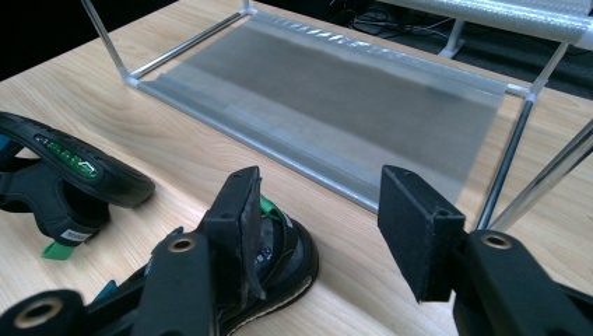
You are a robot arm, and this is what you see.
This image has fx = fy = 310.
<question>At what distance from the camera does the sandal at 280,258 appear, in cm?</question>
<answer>18.8 centimeters.</answer>
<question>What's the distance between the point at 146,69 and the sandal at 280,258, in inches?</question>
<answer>15.6 inches.</answer>
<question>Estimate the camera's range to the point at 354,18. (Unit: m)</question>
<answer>1.873 meters.</answer>
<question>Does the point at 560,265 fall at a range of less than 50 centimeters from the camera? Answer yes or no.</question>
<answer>Yes.</answer>
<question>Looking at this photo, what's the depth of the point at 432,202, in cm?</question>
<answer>7.7 centimeters.</answer>
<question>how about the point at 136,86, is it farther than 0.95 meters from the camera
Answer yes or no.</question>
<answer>No.</answer>
